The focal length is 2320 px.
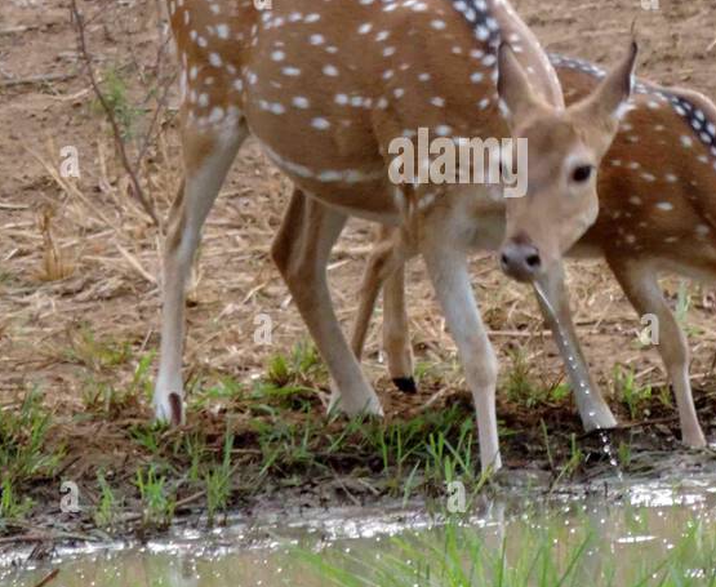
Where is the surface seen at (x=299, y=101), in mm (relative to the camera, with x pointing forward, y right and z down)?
(8398, -210, -697)

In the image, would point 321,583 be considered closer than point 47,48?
Yes

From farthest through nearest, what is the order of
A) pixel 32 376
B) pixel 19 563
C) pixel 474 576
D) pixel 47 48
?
1. pixel 47 48
2. pixel 32 376
3. pixel 19 563
4. pixel 474 576

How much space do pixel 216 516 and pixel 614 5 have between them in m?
5.44

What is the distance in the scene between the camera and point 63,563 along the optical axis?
7.49 metres

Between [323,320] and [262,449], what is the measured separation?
0.69 meters

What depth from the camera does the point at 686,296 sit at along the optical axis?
9.37m

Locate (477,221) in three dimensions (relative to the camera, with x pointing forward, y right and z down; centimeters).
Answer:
(817, 42, -26)

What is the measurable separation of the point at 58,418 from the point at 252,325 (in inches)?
49.6

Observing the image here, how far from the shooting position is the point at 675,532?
7111 millimetres

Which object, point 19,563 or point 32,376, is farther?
point 32,376

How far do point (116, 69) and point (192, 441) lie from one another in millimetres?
4038

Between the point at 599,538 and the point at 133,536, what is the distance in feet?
5.24

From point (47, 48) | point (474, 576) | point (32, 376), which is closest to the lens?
point (474, 576)

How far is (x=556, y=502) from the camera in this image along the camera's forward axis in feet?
25.3

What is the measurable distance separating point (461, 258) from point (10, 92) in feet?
14.7

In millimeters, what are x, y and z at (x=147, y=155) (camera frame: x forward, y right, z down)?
(11164, -1009, -664)

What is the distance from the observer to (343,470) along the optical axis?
820 centimetres

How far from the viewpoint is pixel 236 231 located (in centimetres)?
1063

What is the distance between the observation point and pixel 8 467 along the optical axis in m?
8.14

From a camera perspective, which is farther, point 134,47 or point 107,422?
point 134,47

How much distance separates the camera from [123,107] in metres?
11.4

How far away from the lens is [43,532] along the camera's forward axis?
7747 millimetres
